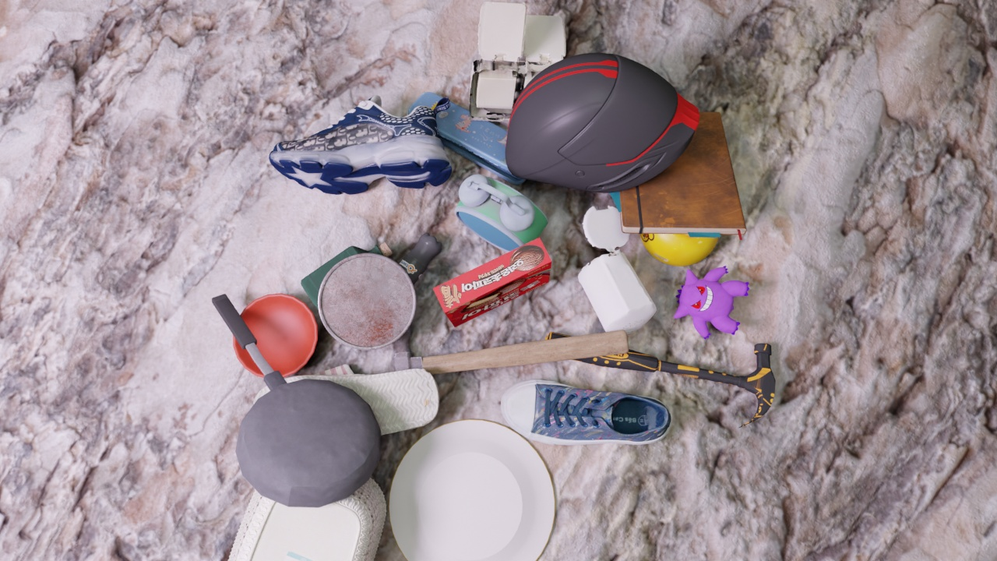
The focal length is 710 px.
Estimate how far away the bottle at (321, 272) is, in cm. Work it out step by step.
Opposite edges: (307, 295), (383, 242)
True span across the view ≈ 13.3 cm
Span in the image = √((383 - 307)² + (295 - 242)²) = 93 px
Distance = focal length · true span / span in the image = 710 · 13.3 / 93 = 101.5 cm
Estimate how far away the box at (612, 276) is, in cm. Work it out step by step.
Opposite edges: (586, 211), (631, 331)
True span across the view ≈ 17.8 cm
Span in the image = √((631 - 586)² + (331 - 211)²) = 128 px
Distance = focal length · true span / span in the image = 710 · 17.8 / 128 = 98.7 cm
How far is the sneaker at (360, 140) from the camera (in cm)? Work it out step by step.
Opposite edges: (269, 153), (443, 145)
True span across the view ≈ 25.4 cm
Span in the image = √((443 - 269)² + (153 - 145)²) = 174 px
Distance = focal length · true span / span in the image = 710 · 25.4 / 174 = 103.6 cm
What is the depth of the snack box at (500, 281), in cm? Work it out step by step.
Opposite edges: (441, 308), (549, 257)
True span across the view ≈ 16.4 cm
Span in the image = √((549 - 441)² + (308 - 257)²) = 119 px
Distance = focal length · true span / span in the image = 710 · 16.4 / 119 = 97.8 cm
